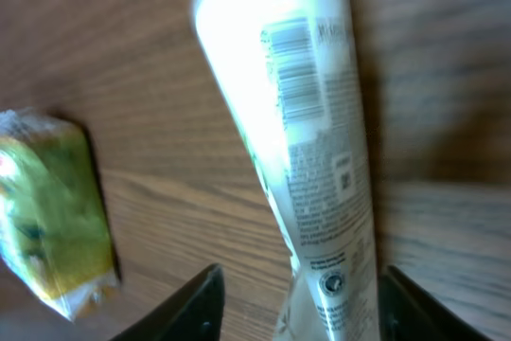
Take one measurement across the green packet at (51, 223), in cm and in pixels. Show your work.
Real size ~ 14.0 cm
Opposite edges: (31, 110), (68, 318)
Size in pixels = sqrt((68 - 31)**2 + (318 - 110)**2) = 211 px
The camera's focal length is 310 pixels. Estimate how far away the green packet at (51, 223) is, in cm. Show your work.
Distance = focal length * real size / size in pixels = 310 * 14.0 / 211 = 20.6 cm
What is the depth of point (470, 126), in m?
0.103
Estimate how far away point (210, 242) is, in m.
0.180
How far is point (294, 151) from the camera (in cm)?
7.9
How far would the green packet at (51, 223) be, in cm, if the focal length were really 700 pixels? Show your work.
Distance = focal length * real size / size in pixels = 700 * 14.0 / 211 = 46.4 cm
